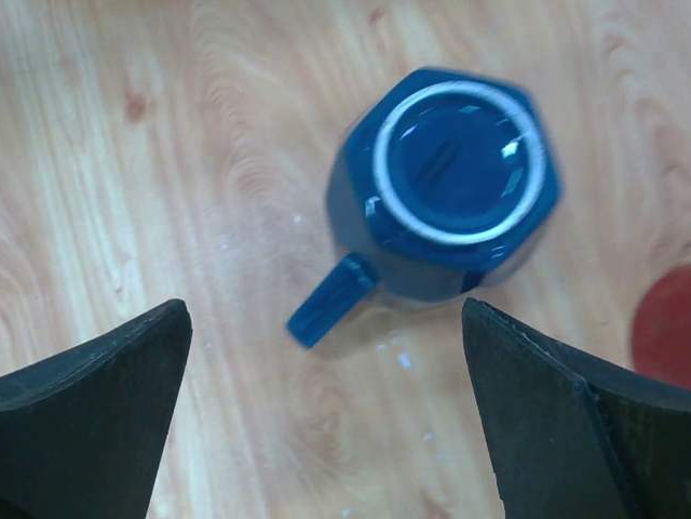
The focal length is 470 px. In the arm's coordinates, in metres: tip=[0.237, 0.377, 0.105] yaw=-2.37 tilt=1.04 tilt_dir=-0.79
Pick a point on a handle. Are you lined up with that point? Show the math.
Handle: pixel (350, 281)
Where the gripper would land if it went straight down: (314, 315)
Error right in the picture ≈ 0.014 m
Error up in the picture ≈ 0.012 m
Picture right, in the arm's axes = (cos(yaw), sin(yaw)) = (cos(-2.37), sin(-2.37)) = (-0.717, -0.697)
Picture up, in the arm's axes = (-sin(yaw), cos(yaw)) = (0.697, -0.717)
Move = error right * picture right + error up * picture up = 0.014 * (-0.717, -0.697) + 0.012 * (0.697, -0.717) = (-0.002, -0.018) m
New position = tip + move = (0.237, 0.377) + (-0.002, -0.018) = (0.235, 0.359) m
Length of the move = sqrt((-0.002)^2 + (-0.018)^2) = 0.018 m
Lined up (within 0.02 m)? 0.018 < 0.02, so yes
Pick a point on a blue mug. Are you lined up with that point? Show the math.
Blue mug: pixel (445, 189)
Where the gripper would land if it went straight down: (314, 315)
Error right in the picture ≈ 0.040 m
Error up in the picture ≈ 0.034 m
Picture right, in the arm's axes = (cos(yaw), sin(yaw)) = (cos(-2.37), sin(-2.37)) = (-0.717, -0.697)
Picture up, in the arm's axes = (-sin(yaw), cos(yaw)) = (0.697, -0.717)
Move = error right * picture right + error up * picture up = 0.040 * (-0.717, -0.697) + 0.034 * (0.697, -0.717) = (-0.005, -0.052) m
New position = tip + move = (0.237, 0.377) + (-0.005, -0.052) = (0.232, 0.325) m
Length of the move = sqrt((-0.005)^2 + (-0.052)^2) = 0.052 m
Lined up (within 0.02 m)? 0.052 >= 0.02, so no
